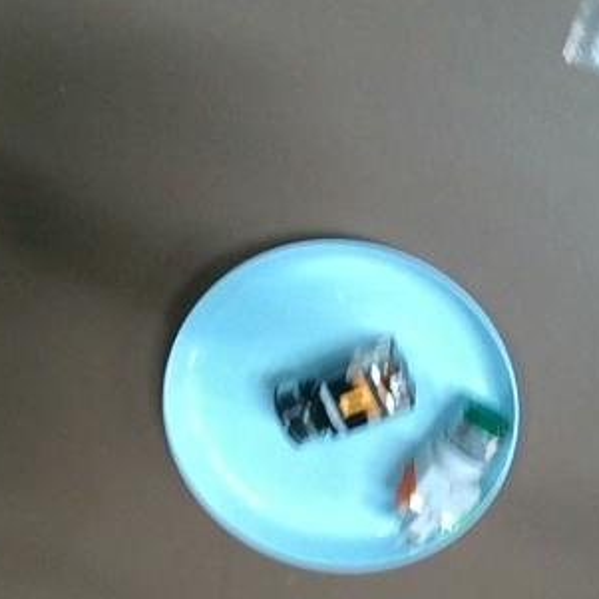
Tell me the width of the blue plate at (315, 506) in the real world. 18.5 cm
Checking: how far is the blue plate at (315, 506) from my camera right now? 43.8 cm
